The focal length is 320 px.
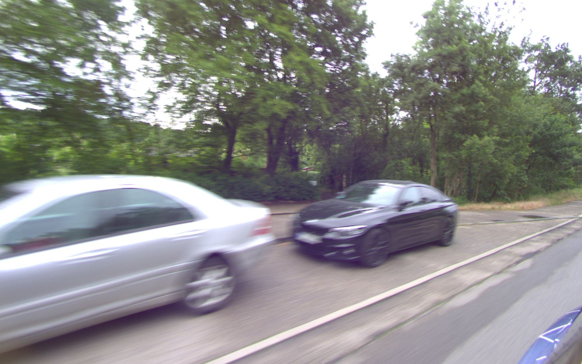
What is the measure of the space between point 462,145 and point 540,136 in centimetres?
910

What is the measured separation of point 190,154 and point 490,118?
1572 cm

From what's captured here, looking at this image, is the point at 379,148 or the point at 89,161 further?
the point at 379,148

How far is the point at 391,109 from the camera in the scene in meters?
22.2

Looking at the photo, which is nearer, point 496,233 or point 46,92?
point 496,233

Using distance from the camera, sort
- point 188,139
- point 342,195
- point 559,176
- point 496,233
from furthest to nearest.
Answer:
point 559,176
point 188,139
point 496,233
point 342,195

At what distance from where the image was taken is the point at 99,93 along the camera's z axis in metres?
13.9

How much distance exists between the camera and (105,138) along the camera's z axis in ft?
48.2

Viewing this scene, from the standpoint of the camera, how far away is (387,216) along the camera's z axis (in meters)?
5.63

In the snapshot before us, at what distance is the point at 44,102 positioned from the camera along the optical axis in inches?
441

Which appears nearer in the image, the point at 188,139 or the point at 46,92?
the point at 46,92

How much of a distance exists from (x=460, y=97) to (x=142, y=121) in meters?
16.6

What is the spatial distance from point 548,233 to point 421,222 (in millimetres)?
5643

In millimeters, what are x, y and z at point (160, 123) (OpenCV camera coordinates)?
(-6489, -2808, 16005)

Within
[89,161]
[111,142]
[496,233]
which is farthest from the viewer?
[111,142]

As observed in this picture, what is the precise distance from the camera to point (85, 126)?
12.6m

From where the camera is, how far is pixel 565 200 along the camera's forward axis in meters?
21.4

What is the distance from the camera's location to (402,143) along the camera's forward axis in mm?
26201

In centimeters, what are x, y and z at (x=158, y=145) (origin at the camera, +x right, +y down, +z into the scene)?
(-654, -175, 1587)

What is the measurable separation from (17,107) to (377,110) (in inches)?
758

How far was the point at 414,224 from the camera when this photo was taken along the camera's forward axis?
6156mm

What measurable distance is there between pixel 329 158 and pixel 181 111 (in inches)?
806

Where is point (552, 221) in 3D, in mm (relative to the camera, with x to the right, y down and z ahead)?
(9696, 1394, 11992)
